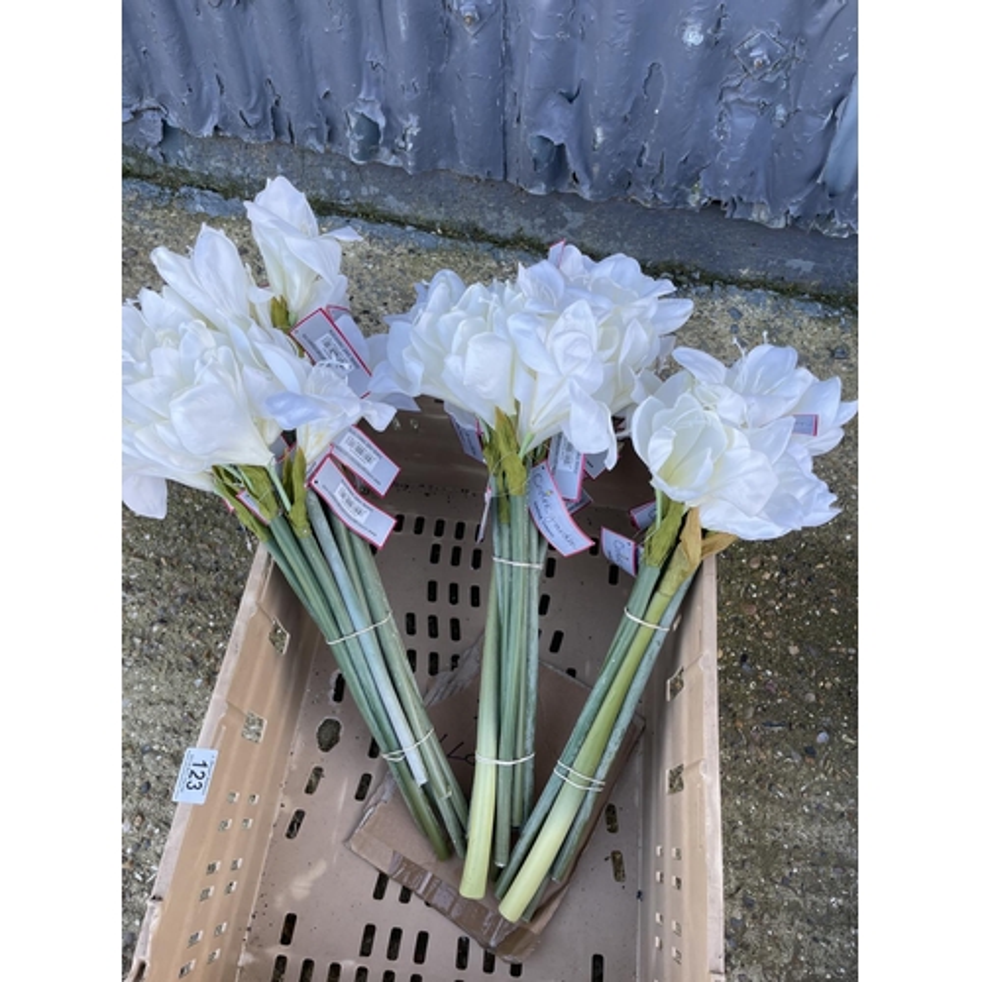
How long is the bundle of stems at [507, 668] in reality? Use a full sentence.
Lengthwise, the bundle of stems at [507, 668] comes in at around 0.42 metres.
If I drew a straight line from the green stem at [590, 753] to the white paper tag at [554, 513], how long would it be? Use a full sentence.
The white paper tag at [554, 513] lies at a distance from the green stem at [590, 753] of about 0.21 metres.
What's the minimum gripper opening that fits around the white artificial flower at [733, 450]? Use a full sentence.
The span of the white artificial flower at [733, 450] from edge to edge is 0.17 metres.
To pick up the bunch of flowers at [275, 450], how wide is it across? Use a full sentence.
The span of the bunch of flowers at [275, 450] from edge to edge is 0.23 metres.
